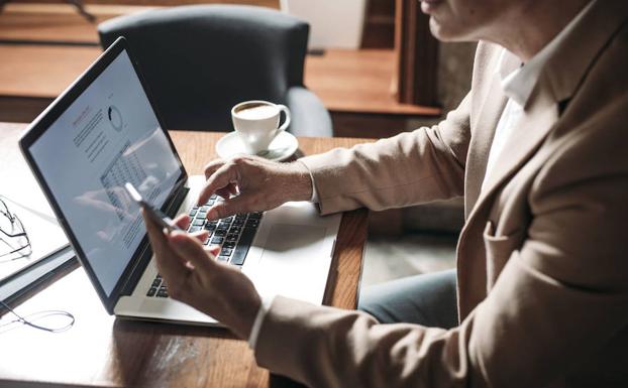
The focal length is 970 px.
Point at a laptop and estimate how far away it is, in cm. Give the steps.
Position in the image: (149, 159)
Endpoints: (37, 120), (322, 301)
Size in the image = √((322 - 37)² + (301 - 120)²) = 338 px
Real size ≈ 48.1 cm
Depth = focal length × real size / size in the image = 970 × 48.1 / 338 = 138.0 cm
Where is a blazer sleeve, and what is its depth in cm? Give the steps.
Position in the image: (395, 167)
Endpoints: (318, 189), (467, 145)
Size in the image = √((467 - 318)² + (189 - 145)²) = 155 px
Real size ≈ 25.0 cm
Depth = focal length × real size / size in the image = 970 × 25.0 / 155 = 156.5 cm
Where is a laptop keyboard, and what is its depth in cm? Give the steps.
Position in the image: (218, 237)
Endpoints: (146, 292), (260, 213)
Size in the image = √((260 - 146)² + (292 - 213)²) = 139 px
Real size ≈ 20.9 cm
Depth = focal length × real size / size in the image = 970 × 20.9 / 139 = 145.8 cm
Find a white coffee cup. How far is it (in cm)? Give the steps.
Position in the image: (258, 123)
Endpoints: (237, 133), (288, 109)
Size in the image = √((288 - 237)² + (133 - 109)²) = 56 px
Real size ≈ 9.3 cm
Depth = focal length × real size / size in the image = 970 × 9.3 / 56 = 161.1 cm
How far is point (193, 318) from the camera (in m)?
1.31
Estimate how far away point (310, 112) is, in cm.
196.3
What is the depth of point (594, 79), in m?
1.16
